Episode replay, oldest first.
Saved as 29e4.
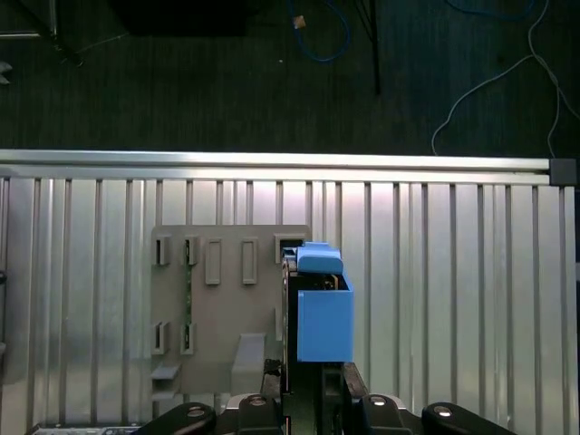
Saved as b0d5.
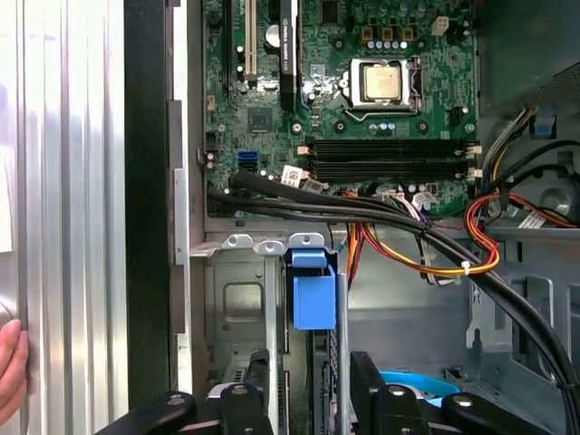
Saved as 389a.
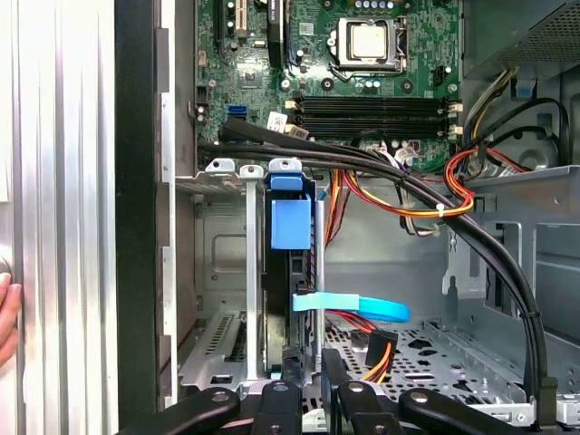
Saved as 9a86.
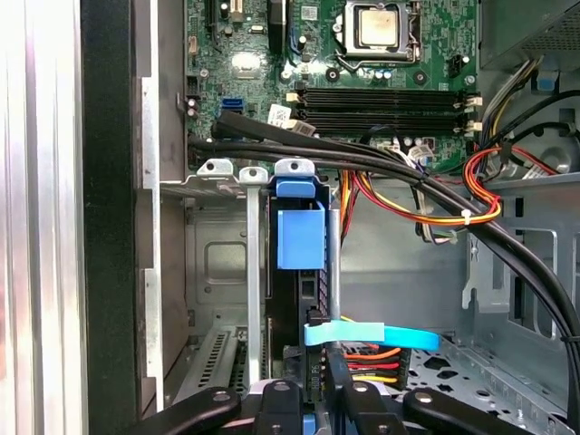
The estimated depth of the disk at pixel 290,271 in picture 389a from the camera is 195 millimeters.
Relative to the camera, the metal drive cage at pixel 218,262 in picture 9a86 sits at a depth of 308 millimeters.
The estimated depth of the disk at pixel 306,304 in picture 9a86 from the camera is 163 millimeters.
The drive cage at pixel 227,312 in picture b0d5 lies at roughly 329 millimeters from the camera.
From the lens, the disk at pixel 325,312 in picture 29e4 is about 119 millimeters away.
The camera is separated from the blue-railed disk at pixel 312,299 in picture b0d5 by 177 millimeters.
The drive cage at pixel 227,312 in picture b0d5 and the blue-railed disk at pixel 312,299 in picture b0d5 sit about 172 millimeters from each other.
